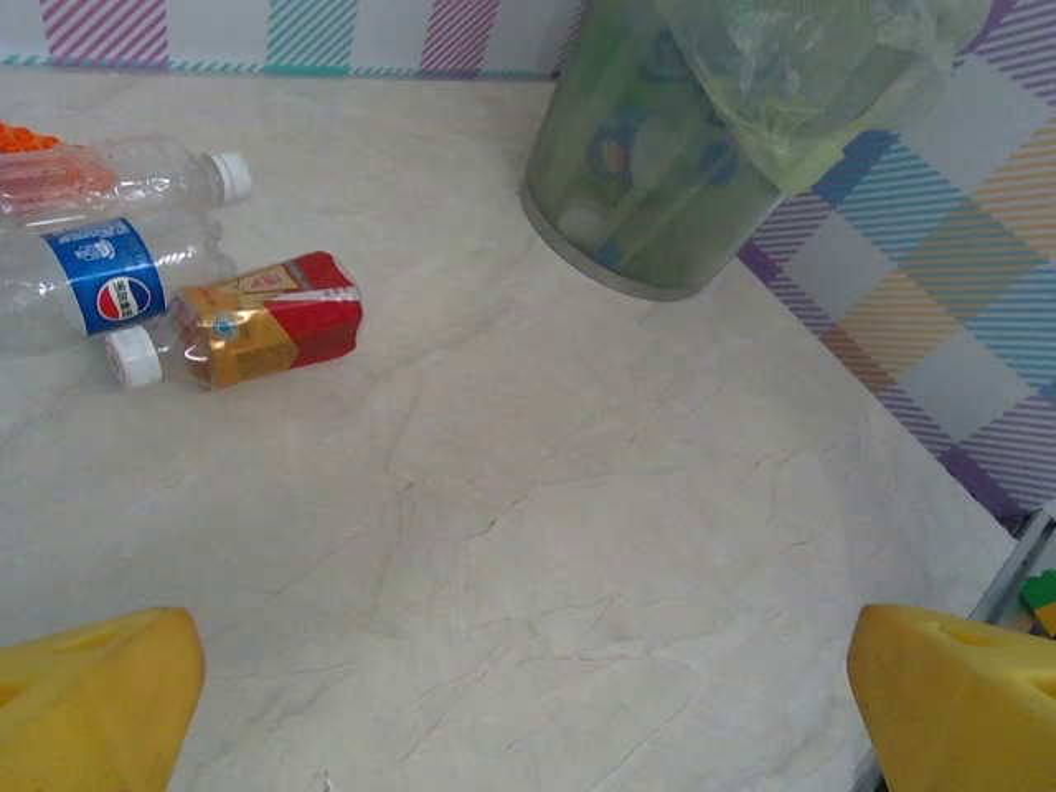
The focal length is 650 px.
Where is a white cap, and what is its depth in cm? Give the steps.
Position in the image: (129, 347)
Edges: (123, 328), (142, 385)
Size in the image = √((142 − 123)² + (385 − 328)²) = 60 px
Actual size ≈ 3.0 cm
Distance from the camera = focal length × actual size ÷ size in the image = 650 × 3.0 ÷ 60 = 32.5 cm
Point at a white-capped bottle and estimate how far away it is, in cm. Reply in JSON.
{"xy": [60, 188], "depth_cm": 36.1}
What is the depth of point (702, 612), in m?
0.404
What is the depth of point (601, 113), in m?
0.497
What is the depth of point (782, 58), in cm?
39.5
